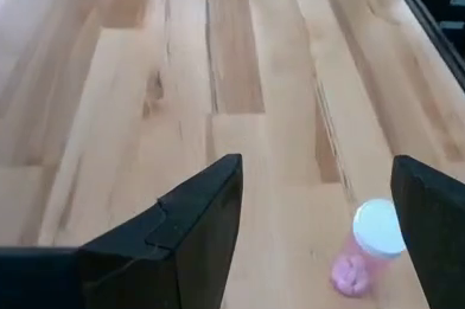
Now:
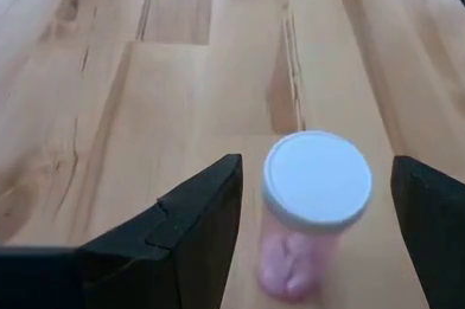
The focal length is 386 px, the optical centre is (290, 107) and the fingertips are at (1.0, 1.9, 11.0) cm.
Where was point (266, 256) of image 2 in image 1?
[339, 270]
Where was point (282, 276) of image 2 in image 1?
[350, 281]
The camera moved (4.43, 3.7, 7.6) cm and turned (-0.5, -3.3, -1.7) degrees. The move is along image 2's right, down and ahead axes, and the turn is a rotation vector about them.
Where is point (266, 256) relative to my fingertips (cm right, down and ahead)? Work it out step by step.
Same point in image 1: (339, 270)
Lens distortion: small
With the camera's turn undone = (339, 270) rotated by (0.5, 3.3, 1.7) degrees = (357, 269)
Shift in x = 357 - 266 = 91 px
Pixels from centre = 357 - 290 = 67 px
Depth = (focal length · move right - pixels from centre · move ahead) / shift = (386 · 4.43 - 67 · 7.6) / 91 = (1709.98 - 509.2) / 91 = 1200.78 / 91 = 13.2 cm
Right of the camera = (x - centre x) · depth / focal length = (266 - 290) · 13.2 / 386 = -0.8 cm
Down from the camera = (y - centre y) · depth / focal length = (256 - 107) · 13.2 / 386 = 5.1 cm
From the fingertips = (right, down, depth) - fingertips = (-0.8, 5.1, 13.2) - (1.0, 1.9, 11.0) = (-1.8, 3.2, 2.2) cm
Between the fingers? no
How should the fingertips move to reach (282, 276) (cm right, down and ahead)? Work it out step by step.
Same point in image 1: (350, 281)
Lens distortion: small
With the camera's turn undone = (350, 281) rotated by (0.5, 3.3, 1.7) degrees = (368, 281)
Shift in x = 368 - 282 = 86 px
Pixels from centre = 368 - 290 = 78 px
Depth = (focal length · move right - pixels from centre · move ahead) / shift = (386 · 4.43 - 78 · 7.6) / 86 = (1709.98 - 592.8) / 86 = 1117.18 / 86 = 13.0 cm
Right of the camera = (x - centre x) · depth / focal length = (282 - 290) · 13.0 / 386 = -0.3 cm
Down from the camera = (y - centre y) · depth / focal length = (276 - 107) · 13.0 / 386 = 5.7 cm
From the fingertips = (right, down, depth) - fingertips = (-0.3, 5.7, 13.0) - (1.0, 1.9, 11.0) = (-1.3, 3.8, 2.0) cm
Between the fingers? no
